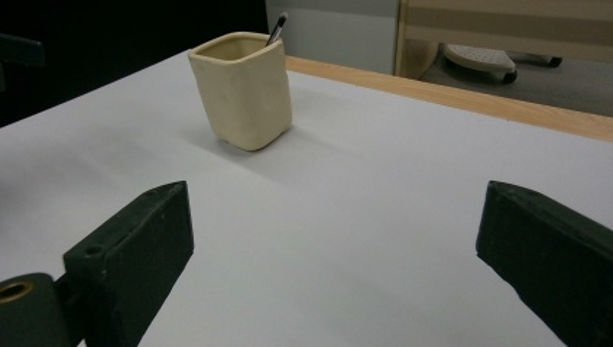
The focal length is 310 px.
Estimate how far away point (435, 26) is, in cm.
133.6
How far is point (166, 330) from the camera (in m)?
0.214
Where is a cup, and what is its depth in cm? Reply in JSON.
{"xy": [237, 64], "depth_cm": 29.0}
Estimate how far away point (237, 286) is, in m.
0.234
